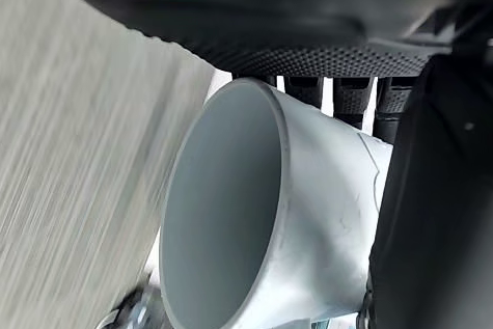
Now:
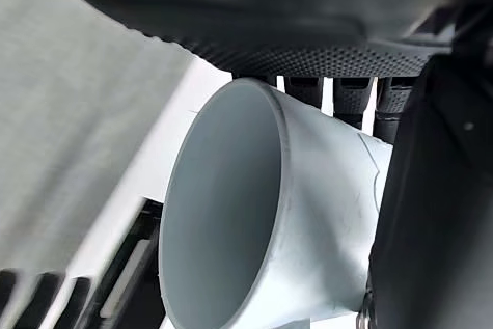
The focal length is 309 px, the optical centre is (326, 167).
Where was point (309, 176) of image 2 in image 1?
moved
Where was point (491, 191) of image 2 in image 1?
on the gripper
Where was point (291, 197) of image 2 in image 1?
moved
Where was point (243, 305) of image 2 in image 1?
on the gripper
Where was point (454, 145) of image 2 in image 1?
on the gripper
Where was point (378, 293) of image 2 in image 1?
on the gripper
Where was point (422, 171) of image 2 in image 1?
on the gripper
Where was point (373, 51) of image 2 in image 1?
on the gripper
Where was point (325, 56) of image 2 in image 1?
on the gripper
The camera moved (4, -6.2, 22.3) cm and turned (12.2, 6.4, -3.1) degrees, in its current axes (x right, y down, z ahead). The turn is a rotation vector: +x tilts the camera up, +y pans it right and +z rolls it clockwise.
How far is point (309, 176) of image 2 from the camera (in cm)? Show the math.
In image 1: it moved, so can't triangulate
Estimated depth: about 7.7 cm
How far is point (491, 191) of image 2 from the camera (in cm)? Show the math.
In image 1: it moves with the camera, so can't triangulate
Estimated depth: about 3.9 cm
